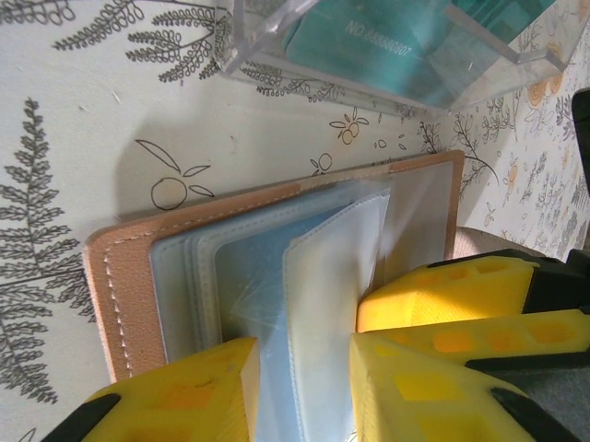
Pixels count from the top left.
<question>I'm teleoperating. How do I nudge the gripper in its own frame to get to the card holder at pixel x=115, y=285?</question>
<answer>left 40 mm, up 27 mm and back 8 mm</answer>
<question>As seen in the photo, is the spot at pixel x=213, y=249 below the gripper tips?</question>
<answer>no</answer>
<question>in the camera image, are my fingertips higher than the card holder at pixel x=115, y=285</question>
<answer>no</answer>
